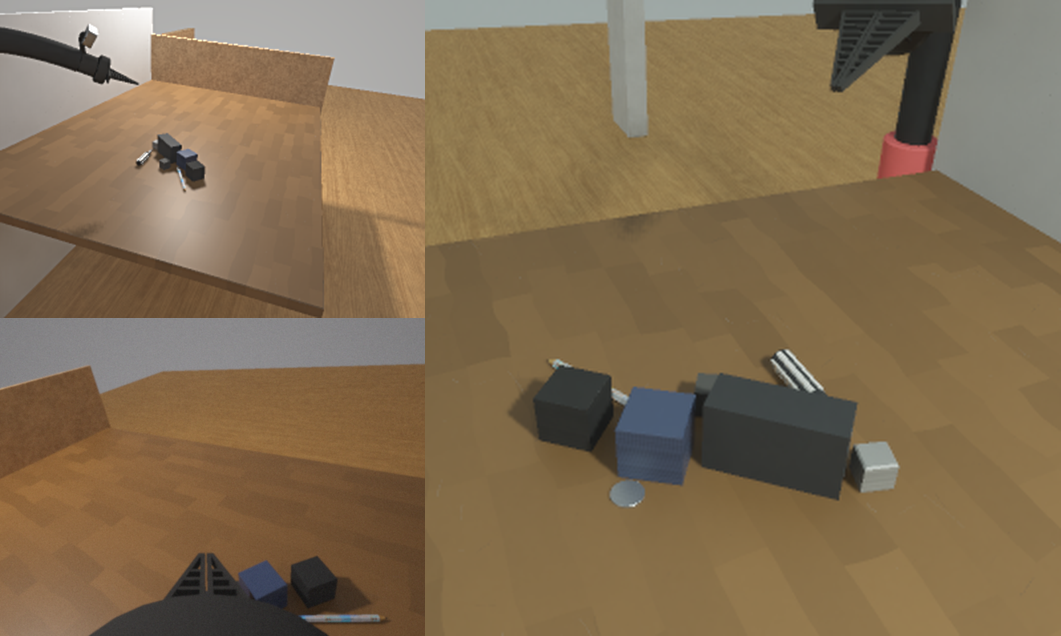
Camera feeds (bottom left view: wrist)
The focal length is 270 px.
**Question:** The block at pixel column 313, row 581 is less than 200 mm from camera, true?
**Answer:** No.

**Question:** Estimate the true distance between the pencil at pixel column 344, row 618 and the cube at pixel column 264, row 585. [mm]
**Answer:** 107 mm.

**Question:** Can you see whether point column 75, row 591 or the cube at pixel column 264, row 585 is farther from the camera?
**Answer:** Point column 75, row 591.

